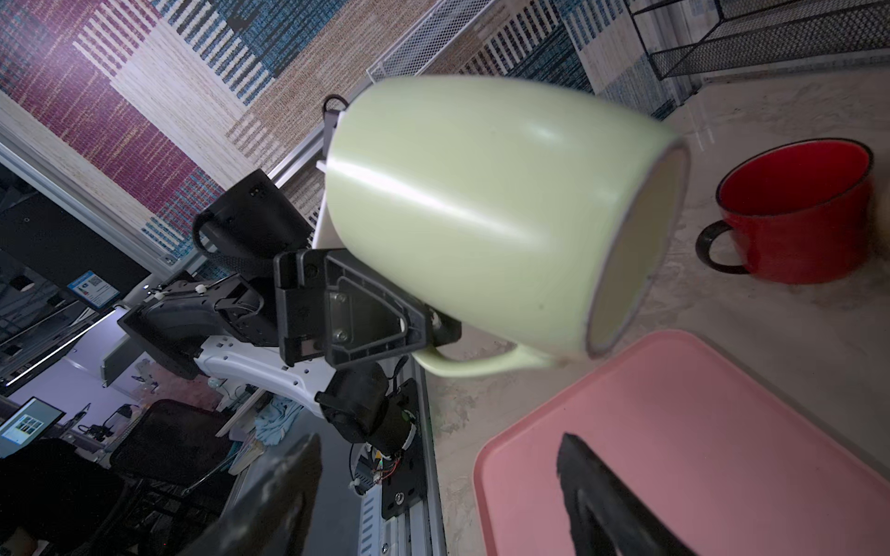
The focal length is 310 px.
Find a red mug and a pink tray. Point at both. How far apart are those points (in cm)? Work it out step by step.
Red mug: pixel (792, 198), depth ≈ 30.0 cm
Pink tray: pixel (743, 477), depth ≈ 22.4 cm
Difference in the image plane ≈ 23.8 cm
Depth difference = 30.0 - 22.4 = 7.6 cm
Straight-line distance = √(difference in the image plane² + depth difference²) = √(23.8² + 7.6²) = 25.0 cm
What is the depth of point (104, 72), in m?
0.51
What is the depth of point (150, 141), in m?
0.56
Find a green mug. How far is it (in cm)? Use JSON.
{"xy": [505, 193], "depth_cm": 8.0}
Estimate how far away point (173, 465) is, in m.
1.47
